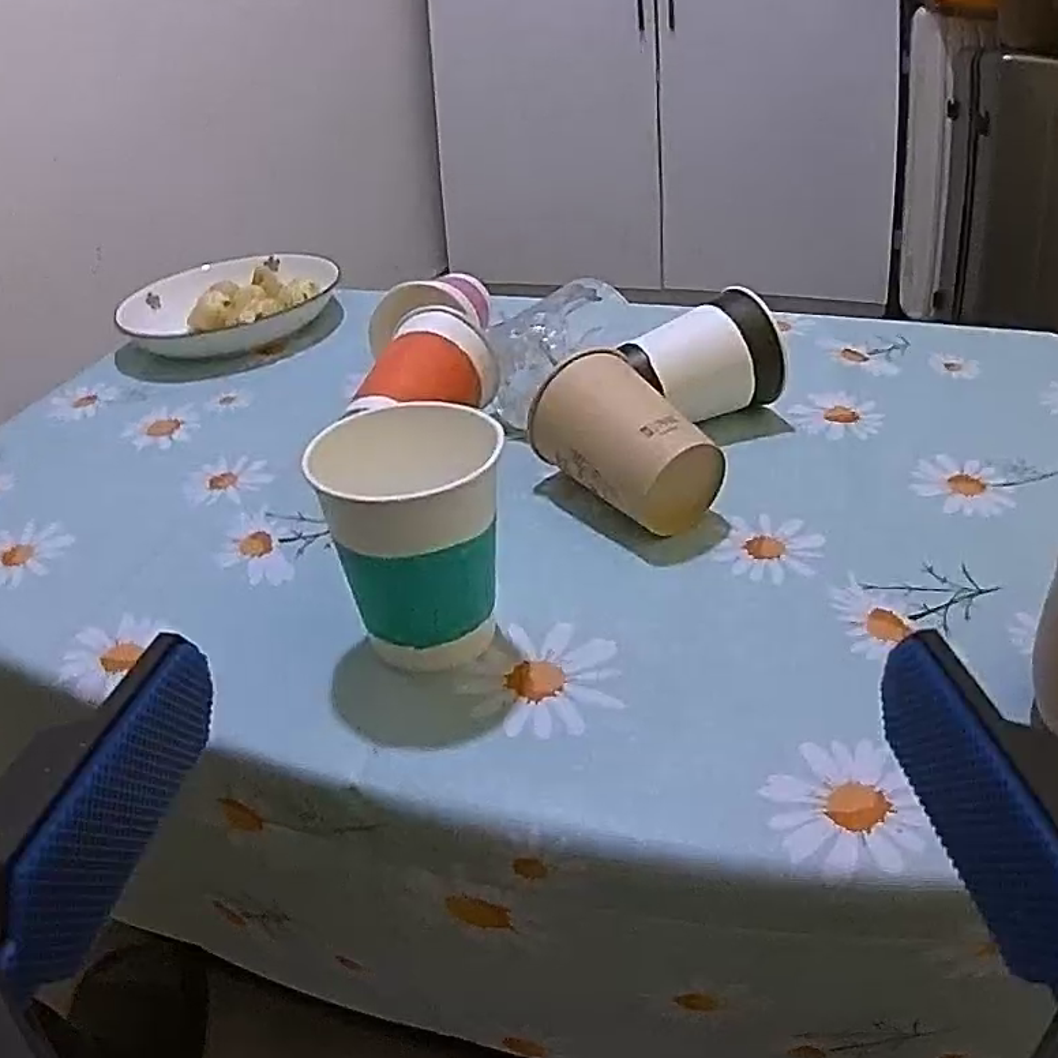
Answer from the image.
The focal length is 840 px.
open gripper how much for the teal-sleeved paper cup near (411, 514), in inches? 2 inches wide.
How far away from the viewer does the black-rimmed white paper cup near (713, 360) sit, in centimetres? 47 centimetres from the camera.
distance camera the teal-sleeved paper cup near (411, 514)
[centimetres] I'd estimate 28 centimetres.
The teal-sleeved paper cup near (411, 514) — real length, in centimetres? About 11 centimetres, I think.
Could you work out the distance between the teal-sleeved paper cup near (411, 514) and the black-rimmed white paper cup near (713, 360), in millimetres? 243 millimetres
